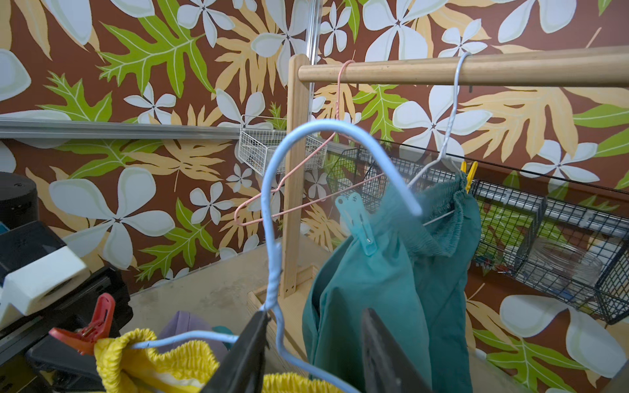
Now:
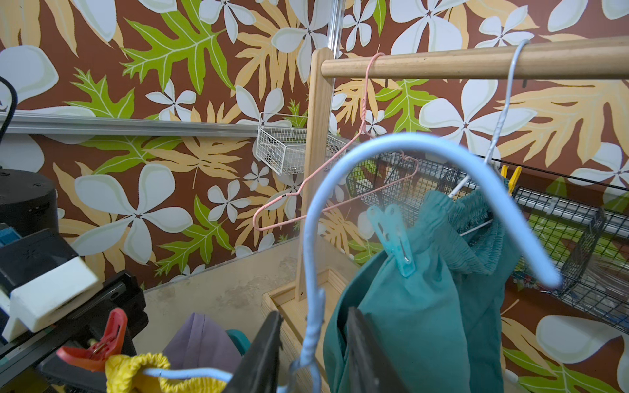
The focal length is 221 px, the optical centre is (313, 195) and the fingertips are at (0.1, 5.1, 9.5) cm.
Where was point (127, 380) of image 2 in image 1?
[117, 352]
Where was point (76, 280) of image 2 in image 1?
[66, 266]
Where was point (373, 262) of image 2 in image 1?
[343, 245]
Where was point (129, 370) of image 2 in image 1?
[119, 343]
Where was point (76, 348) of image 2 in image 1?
[66, 331]
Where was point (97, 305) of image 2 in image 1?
[82, 298]
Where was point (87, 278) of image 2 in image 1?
[76, 264]
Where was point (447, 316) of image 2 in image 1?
[403, 286]
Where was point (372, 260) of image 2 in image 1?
[342, 244]
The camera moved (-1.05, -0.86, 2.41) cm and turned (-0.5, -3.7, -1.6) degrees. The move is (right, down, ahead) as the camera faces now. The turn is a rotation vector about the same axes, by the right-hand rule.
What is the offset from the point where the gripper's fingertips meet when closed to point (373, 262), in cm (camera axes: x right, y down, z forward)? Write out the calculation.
Same point in image 1: (343, 245)
Lens distortion: small
With the camera's turn undone = (343, 245) rotated by (0.5, 3.7, 1.6) degrees = (356, 245)
Parallax in x = 356 - 373 = -17 px
Pixels from centre = 356 - 313 = 43 px
Depth = (focal length × move right - pixels from centre × move ahead) / parallax = (221 × (-1.05) - 43 × 2.41) / (-17) = (-232.05 - 103.63) / (-17) = -335.68 / (-17) = 19.7 cm
Right of the camera ≈ 5.4 cm
Down from the camera ≈ 5.5 cm
Offset = (right, down, depth) - fingertips = (5.4, 5.5, 19.7) - (0.1, 5.1, 9.5) = (5.3, 0.4, 10.2) cm
Between the fingers? no
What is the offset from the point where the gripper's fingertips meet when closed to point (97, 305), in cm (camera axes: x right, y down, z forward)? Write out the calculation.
Same point in image 1: (82, 298)
Lens distortion: small
With the camera's turn undone = (82, 298) rotated by (0.5, 3.7, 1.6) degrees = (108, 284)
Parallax in y = 284 - 305 = -21 px
Pixels from centre = 284 - 195 = 89 px
Depth = (focal length × move down - pixels from centre × move ahead) / parallax = (221 × (-0.86) - 89 × 2.41) / (-21) = (-190.06 - 214.49) / (-21) = -404.55 / (-21) = 19.3 cm
Right of the camera ≈ -19.0 cm
Down from the camera ≈ 8.9 cm
Offset = (right, down, depth) - fingertips = (-19.0, 8.9, 19.3) - (0.1, 5.1, 9.5) = (-19.1, 3.8, 9.8) cm
Between the fingers? no
